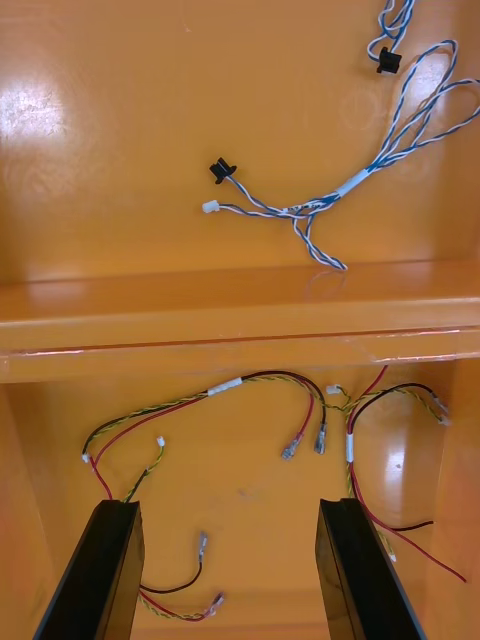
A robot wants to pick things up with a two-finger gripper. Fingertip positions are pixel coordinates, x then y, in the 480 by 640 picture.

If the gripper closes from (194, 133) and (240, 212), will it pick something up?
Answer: Yes

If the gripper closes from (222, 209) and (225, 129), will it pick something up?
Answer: No

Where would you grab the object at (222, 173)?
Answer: [[208, 143], [237, 197]]

